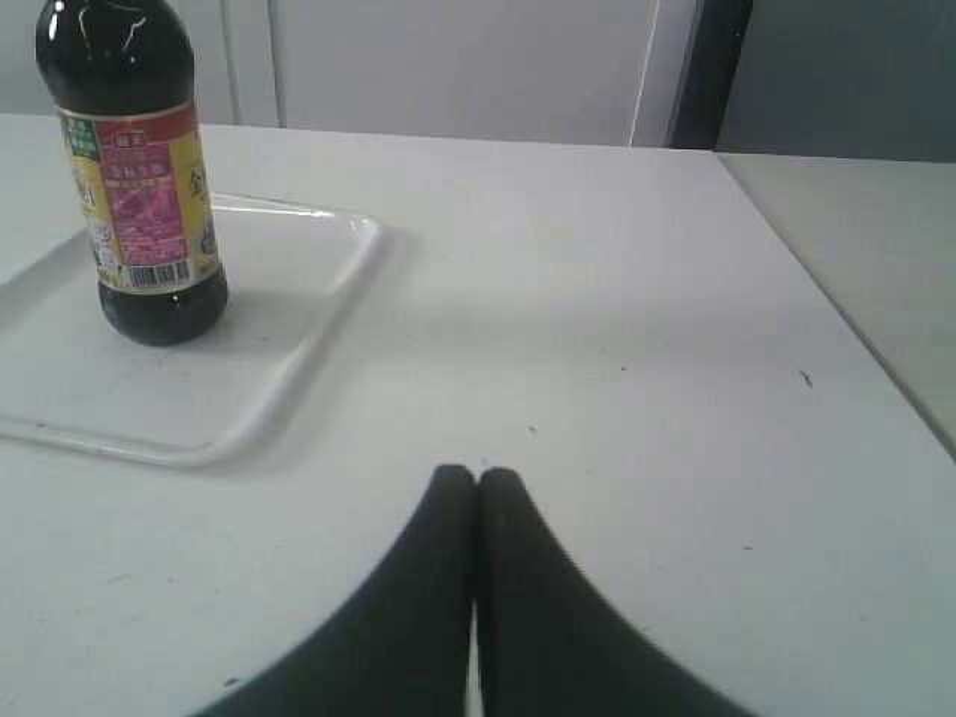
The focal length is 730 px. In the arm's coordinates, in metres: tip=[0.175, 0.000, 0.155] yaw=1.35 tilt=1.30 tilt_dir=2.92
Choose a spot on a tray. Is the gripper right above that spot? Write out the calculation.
Tray: pixel (299, 350)
Going straight down, the gripper lands: below the picture
Error right in the picture: about -0.093 m
Error up in the picture: about 0.251 m
Picture right, in the arm's axes = (cos(yaw), sin(yaw)) = (cos(1.35), sin(1.35)) = (0.219, 0.976)
Picture up, in the arm's axes = (-sin(yaw), cos(yaw)) = (-0.976, 0.219)
Move = error right * picture right + error up * picture up = -0.093 * (0.219, 0.976) + 0.251 * (-0.976, 0.219) = (-0.265, -0.036) m
New position = tip + move = (0.175, 0.000) + (-0.265, -0.036) = (-0.090, -0.036) m
Length of the move = sqrt((-0.265)^2 + (-0.036)^2) = 0.267 m
Lined up (within 0.02 m)? 0.267 >= 0.02, so no
